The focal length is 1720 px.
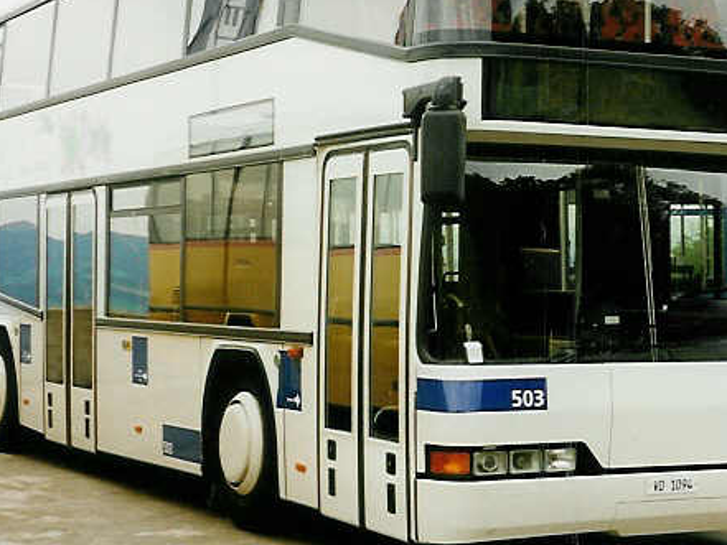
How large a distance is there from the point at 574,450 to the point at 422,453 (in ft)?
2.53

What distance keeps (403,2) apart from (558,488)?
106 inches

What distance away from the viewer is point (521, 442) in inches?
338

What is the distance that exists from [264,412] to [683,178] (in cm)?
319

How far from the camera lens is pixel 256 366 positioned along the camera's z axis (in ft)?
35.9

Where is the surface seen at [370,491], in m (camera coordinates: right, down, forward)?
(0.04, 1.18, 9.32)

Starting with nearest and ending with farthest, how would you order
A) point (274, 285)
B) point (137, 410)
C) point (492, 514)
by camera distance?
point (492, 514), point (274, 285), point (137, 410)

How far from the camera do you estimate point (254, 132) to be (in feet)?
36.4

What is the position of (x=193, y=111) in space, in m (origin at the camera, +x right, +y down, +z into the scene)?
(-1.18, -1.12, 12.06)

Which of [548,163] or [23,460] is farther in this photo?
[23,460]

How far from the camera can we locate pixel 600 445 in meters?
8.74

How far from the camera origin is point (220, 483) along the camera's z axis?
458 inches

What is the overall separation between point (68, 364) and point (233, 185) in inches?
146

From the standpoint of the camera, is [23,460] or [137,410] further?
[23,460]

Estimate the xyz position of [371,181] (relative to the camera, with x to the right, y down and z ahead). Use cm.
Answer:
(5, -50, 951)

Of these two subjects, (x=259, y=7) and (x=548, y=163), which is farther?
(x=259, y=7)

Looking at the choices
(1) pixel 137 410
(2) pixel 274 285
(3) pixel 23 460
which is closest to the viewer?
(2) pixel 274 285

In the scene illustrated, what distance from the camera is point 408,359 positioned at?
889cm

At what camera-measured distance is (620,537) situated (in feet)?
35.9

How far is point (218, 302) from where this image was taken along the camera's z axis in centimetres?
1154

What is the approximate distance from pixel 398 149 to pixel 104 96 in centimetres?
511

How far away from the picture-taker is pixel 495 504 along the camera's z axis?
8.57 metres

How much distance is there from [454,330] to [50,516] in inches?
181
